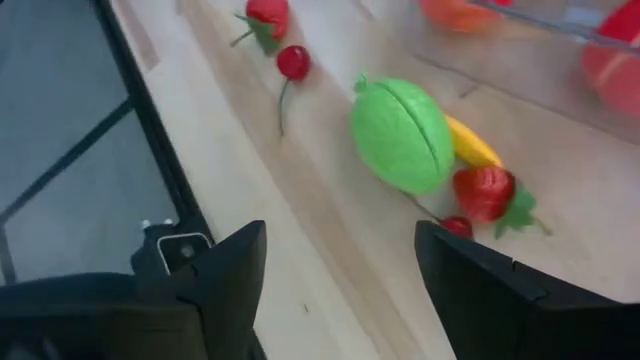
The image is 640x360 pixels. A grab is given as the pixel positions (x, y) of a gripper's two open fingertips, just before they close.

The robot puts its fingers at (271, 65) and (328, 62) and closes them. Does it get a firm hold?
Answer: Yes

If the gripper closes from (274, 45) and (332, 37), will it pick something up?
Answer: No

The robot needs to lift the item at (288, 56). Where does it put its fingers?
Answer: [[273, 72], [325, 65]]

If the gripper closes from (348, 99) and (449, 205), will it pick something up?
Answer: Yes

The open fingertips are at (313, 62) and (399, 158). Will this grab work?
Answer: No

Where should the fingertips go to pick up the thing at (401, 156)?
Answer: [[362, 186], [446, 94]]

